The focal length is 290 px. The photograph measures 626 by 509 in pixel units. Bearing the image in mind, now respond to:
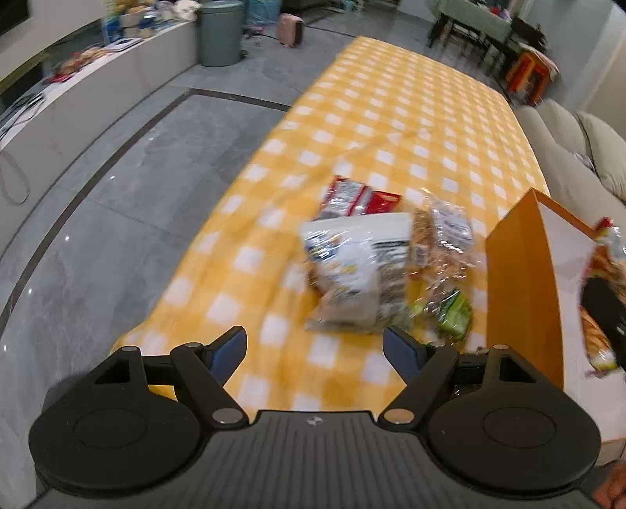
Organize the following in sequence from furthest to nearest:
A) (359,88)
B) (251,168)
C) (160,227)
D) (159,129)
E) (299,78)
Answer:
(299,78) > (159,129) > (160,227) > (359,88) > (251,168)

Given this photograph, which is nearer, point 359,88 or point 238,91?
point 359,88

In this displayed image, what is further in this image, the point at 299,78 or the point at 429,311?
the point at 299,78

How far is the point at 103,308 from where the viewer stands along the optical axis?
626mm

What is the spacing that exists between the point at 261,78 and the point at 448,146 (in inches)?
48.27

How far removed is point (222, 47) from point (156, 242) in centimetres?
124.7

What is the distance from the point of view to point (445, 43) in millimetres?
2592

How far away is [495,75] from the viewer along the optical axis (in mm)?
2369

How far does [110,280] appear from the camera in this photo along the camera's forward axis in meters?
0.669

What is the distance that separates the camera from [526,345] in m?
0.219

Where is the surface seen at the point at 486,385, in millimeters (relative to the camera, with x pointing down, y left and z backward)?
(34, -48, -66)

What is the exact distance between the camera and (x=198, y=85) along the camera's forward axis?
121.0cm

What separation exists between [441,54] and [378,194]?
3240 millimetres

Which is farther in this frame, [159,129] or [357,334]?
[159,129]

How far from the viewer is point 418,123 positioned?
1.659ft

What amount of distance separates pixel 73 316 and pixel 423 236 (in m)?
0.854

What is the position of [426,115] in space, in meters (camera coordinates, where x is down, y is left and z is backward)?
(-0.312, -0.242, -0.533)

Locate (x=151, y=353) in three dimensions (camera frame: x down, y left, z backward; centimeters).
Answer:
(8.6, 15.1, -23.4)

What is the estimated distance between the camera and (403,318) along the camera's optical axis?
25.9 centimetres

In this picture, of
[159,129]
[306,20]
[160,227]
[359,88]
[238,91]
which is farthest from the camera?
[306,20]

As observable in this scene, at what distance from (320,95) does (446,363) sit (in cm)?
54.7

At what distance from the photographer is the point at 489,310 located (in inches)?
12.13

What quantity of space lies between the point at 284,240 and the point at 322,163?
0.142m
